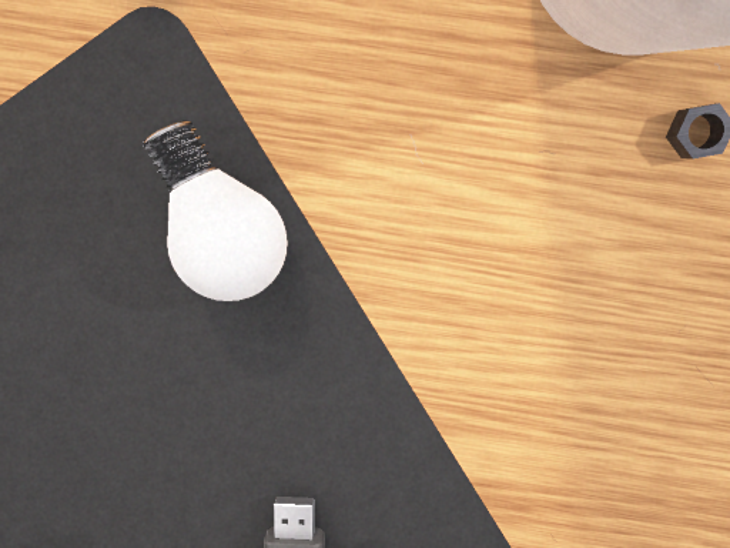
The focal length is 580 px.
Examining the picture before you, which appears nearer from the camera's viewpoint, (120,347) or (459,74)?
(459,74)

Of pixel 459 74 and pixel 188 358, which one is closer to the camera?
pixel 459 74

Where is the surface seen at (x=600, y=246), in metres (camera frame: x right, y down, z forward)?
(0.067, -0.008, 0.163)

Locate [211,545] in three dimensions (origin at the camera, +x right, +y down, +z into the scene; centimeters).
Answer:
(-5.0, 8.9, 19.0)

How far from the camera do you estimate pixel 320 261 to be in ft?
0.550

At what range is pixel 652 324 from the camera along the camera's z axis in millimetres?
167

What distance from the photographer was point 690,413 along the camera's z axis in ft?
0.564

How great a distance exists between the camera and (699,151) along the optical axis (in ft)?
0.492

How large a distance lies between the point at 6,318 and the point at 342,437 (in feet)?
0.359

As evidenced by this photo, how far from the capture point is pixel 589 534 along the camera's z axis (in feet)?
0.597

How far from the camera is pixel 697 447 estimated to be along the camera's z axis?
0.174 meters

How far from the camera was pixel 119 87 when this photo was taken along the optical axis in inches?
6.32

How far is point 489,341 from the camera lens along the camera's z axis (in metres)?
0.171

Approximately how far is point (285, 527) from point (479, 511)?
0.061 meters

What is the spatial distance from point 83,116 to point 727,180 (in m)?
0.179

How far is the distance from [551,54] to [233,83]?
8.6 cm

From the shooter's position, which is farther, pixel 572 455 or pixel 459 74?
pixel 572 455
